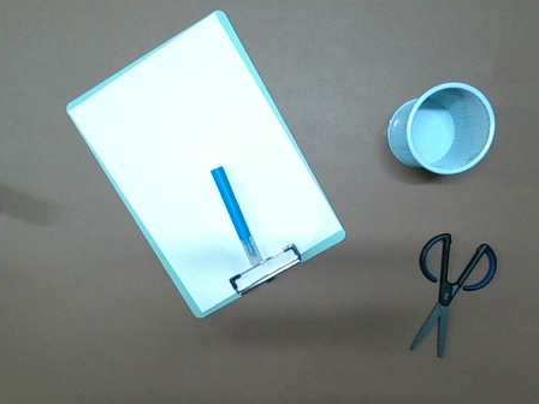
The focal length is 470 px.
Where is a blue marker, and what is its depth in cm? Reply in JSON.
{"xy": [227, 196], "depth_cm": 56.2}
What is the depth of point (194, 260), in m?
0.59
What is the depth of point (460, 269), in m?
0.59
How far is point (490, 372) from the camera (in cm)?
62.0
